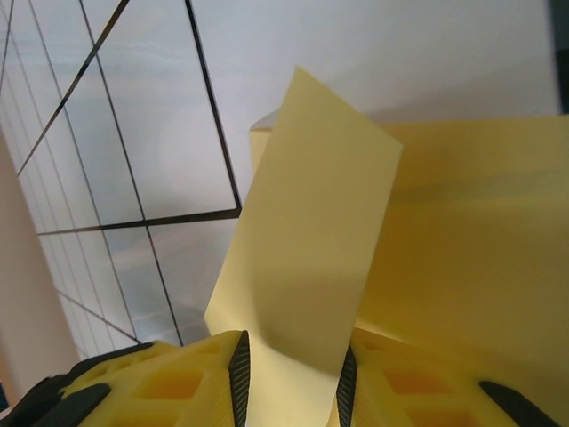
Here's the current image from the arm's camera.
jaw alignment to the paper at <293, 277>	0 millimeters to the right, then 21 millimeters up
depth reading for the paper at <293, 277>	86 millimeters
